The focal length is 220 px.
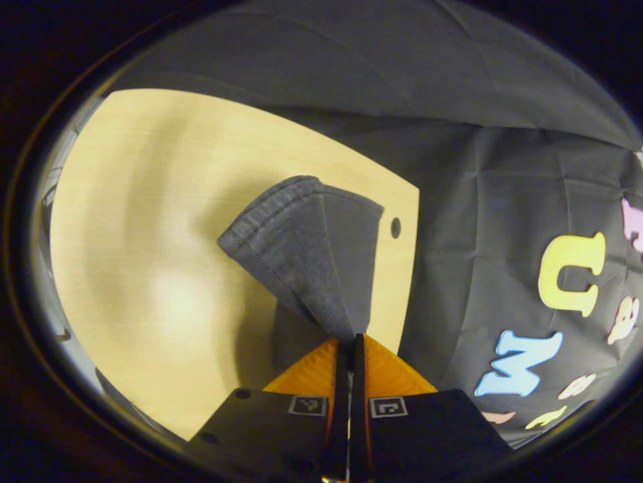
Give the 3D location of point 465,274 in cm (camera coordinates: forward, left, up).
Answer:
(67.5, -54.8, -14.5)

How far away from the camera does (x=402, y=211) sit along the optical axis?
0.611 metres

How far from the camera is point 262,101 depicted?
823mm

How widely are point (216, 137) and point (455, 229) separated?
0.851 metres

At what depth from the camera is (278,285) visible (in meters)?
0.133

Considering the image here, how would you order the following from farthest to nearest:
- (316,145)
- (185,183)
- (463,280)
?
(463,280), (316,145), (185,183)

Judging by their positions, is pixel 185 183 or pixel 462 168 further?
pixel 462 168

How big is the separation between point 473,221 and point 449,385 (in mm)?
809

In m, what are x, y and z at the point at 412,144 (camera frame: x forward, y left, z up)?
(0.926, -0.448, 0.574)

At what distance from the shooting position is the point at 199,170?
216mm

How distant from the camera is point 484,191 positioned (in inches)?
26.40

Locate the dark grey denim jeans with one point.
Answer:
[309, 255]

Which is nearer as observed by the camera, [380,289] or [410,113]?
[380,289]

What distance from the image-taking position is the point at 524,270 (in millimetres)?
518

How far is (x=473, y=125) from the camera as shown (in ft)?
2.304

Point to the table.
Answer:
[145,221]

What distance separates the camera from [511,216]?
58.3cm

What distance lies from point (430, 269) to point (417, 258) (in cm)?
7.5

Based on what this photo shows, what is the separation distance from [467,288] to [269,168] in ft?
2.615
